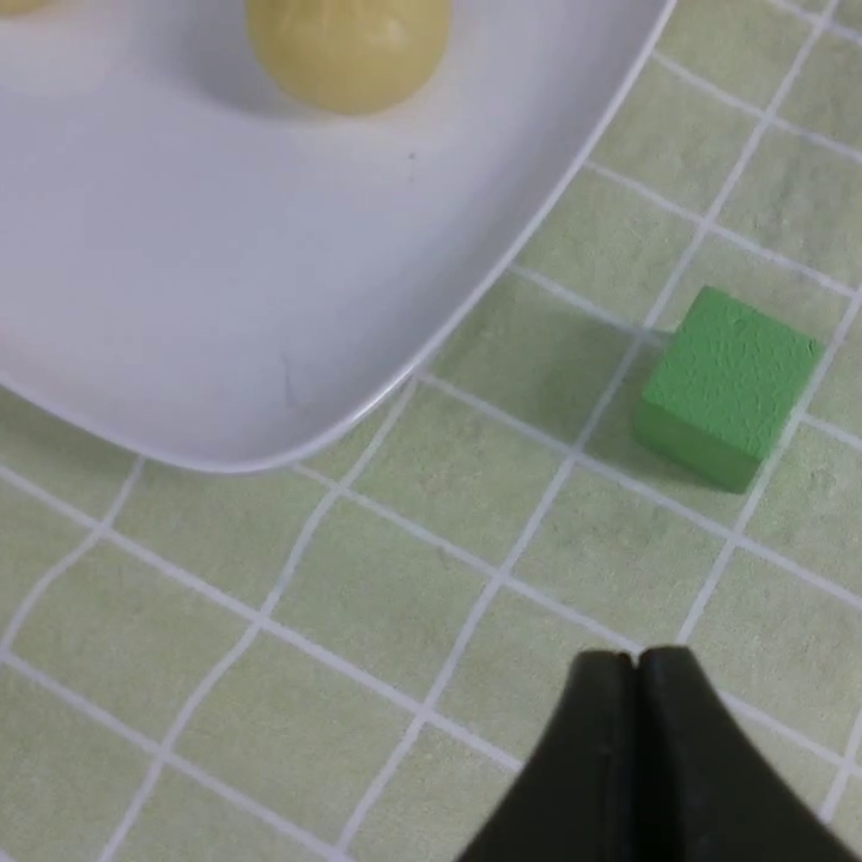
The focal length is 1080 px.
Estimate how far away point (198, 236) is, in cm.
30.6
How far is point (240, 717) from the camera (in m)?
0.269
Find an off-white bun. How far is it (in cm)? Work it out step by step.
Location: (348, 52)
Opposite edges: (258, 57), (441, 57)
Span in the image = 441 - 258 = 183 px
True span: about 4.9 cm
Distance = focal length * true span / span in the image = 1080 * 4.9 / 183 = 28.9 cm
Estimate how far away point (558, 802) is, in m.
0.084
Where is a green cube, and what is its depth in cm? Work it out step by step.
Location: (736, 363)
Opposite edges: (685, 465), (763, 314)
Span in the image = sqrt((763 - 685)^2 + (465 - 314)^2) = 170 px
True span: about 4.4 cm
Distance = focal length * true span / span in the image = 1080 * 4.4 / 170 = 28.0 cm
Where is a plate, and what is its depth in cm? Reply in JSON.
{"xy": [188, 253], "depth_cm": 30.5}
